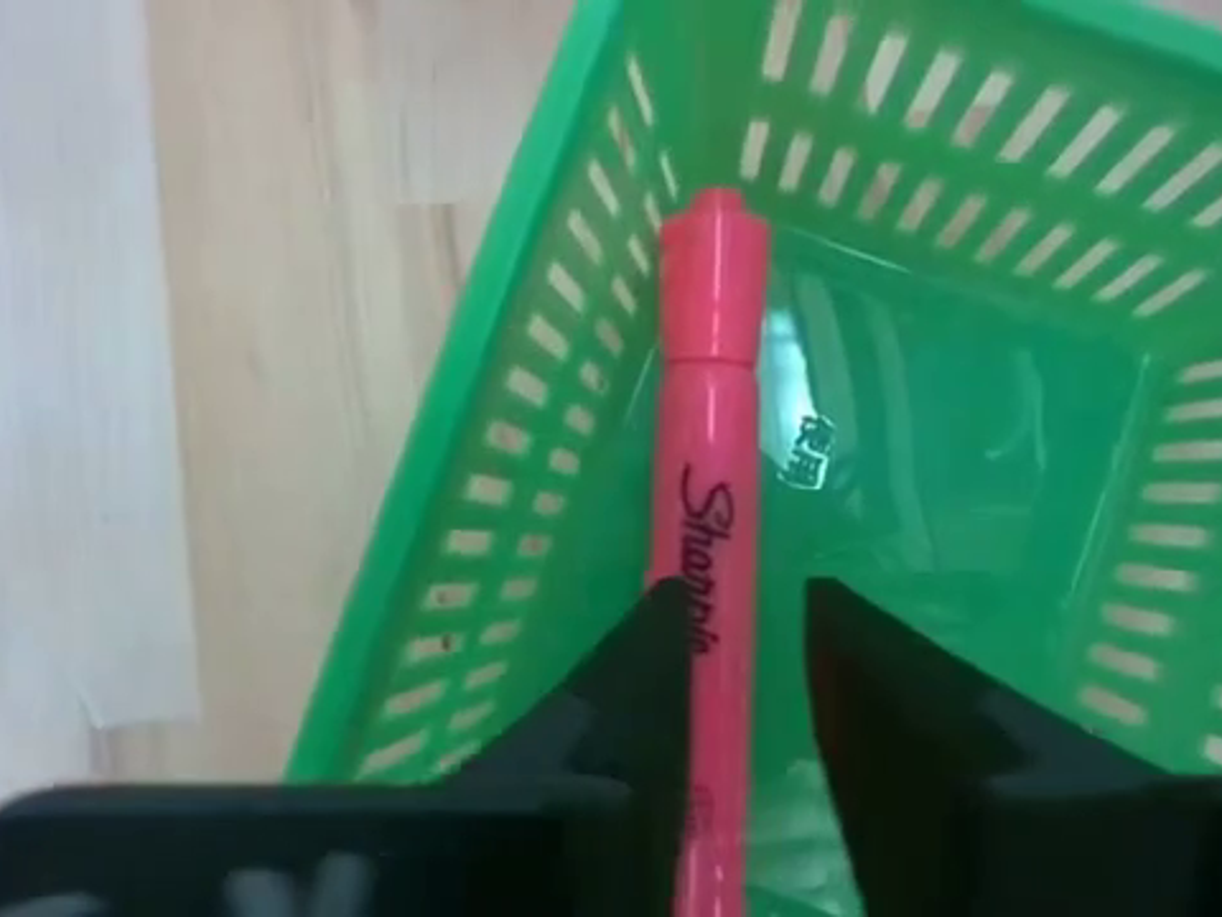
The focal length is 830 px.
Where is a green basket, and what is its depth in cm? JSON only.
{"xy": [968, 436], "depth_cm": 14.5}
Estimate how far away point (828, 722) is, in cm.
9.2
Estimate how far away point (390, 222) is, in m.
0.15
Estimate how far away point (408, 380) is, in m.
0.15
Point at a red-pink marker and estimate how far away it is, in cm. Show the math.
Position in the image: (706, 485)
Edges: (653, 551), (755, 554)
Size in the image = sqrt((755 - 653)^2 + (554 - 551)^2) = 102 px
Actual size ≈ 1.3 cm
Depth = focal length * actual size / size in the image = 830 * 1.3 / 102 = 10.6 cm
